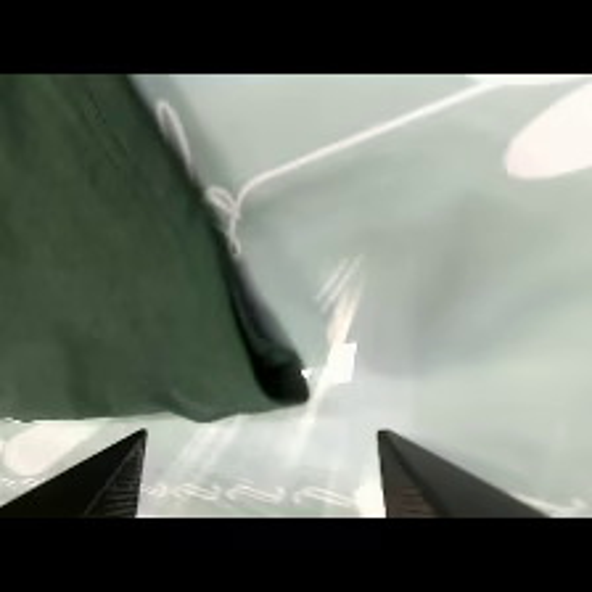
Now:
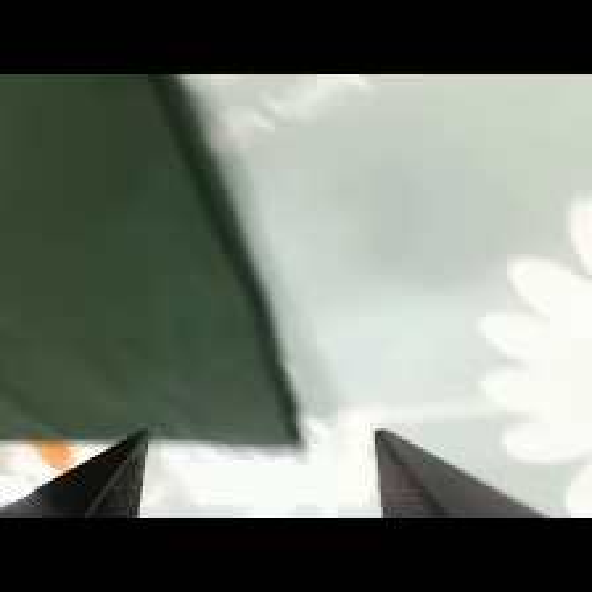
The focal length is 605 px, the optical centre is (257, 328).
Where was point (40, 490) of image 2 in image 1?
on the gripper
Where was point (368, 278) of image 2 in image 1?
out of view
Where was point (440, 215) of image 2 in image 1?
out of view
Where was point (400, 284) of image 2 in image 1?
out of view
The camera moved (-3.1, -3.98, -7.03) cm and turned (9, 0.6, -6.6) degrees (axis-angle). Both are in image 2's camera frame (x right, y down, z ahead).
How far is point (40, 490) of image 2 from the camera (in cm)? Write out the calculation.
Match in image 1: it moves with the camera, so can't triangulate
Depth by eye ≈ 14.6 cm
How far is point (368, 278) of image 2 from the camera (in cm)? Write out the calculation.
Match in image 1: out of view, so can't triangulate
Depth by eye ≈ 20.9 cm
